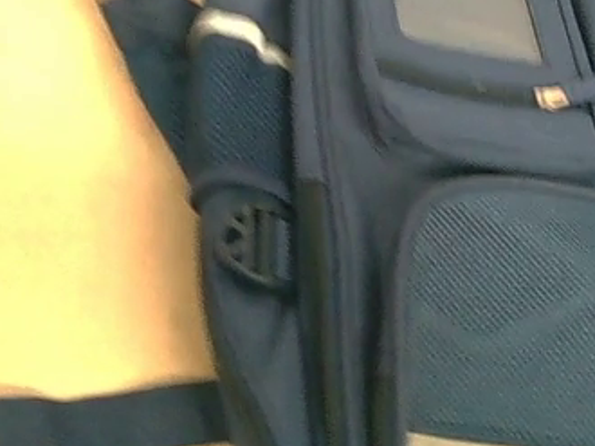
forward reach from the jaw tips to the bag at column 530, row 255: 6in
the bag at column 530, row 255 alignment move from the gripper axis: right: 3in, then down: 3in
